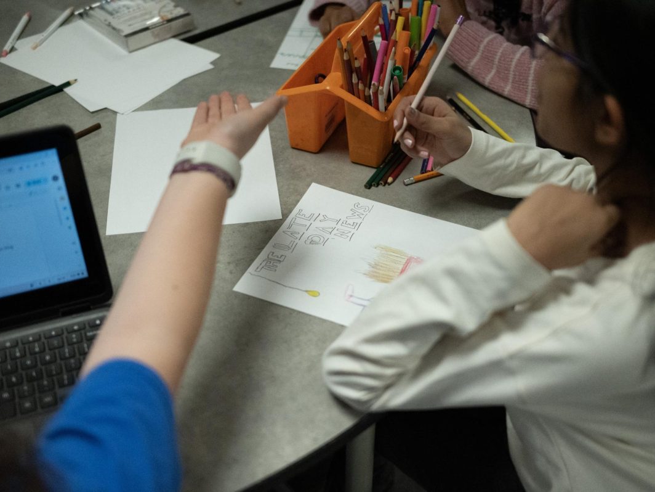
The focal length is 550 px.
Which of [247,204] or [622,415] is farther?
[247,204]

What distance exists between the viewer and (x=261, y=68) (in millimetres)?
1174

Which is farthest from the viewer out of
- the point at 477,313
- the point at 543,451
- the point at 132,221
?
the point at 132,221

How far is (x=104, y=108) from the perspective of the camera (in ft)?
3.51

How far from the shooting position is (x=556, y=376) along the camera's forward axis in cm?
53

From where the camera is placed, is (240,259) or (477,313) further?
(240,259)

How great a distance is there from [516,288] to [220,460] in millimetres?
343

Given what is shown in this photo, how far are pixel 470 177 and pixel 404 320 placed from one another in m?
0.39

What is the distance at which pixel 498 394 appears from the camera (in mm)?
549

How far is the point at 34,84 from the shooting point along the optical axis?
1.14 m

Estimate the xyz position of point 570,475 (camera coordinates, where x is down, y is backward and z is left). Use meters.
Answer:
(0.28, -0.67, -0.30)

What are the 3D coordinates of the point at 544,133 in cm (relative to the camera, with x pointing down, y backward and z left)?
(-13, -65, -26)

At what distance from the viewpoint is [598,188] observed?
60cm

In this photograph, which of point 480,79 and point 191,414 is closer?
point 191,414

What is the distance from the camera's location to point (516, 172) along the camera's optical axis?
34.0 inches

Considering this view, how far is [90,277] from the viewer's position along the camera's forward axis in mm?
664

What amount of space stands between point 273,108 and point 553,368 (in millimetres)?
468

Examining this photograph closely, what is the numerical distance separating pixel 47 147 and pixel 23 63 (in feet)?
2.48

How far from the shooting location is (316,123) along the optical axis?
92cm

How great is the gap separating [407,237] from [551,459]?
0.34m

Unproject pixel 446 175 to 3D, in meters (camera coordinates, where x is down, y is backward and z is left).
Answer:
(-0.12, -0.92, -0.20)

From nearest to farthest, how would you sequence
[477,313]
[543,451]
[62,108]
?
[477,313] < [543,451] < [62,108]

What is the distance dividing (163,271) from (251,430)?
19cm
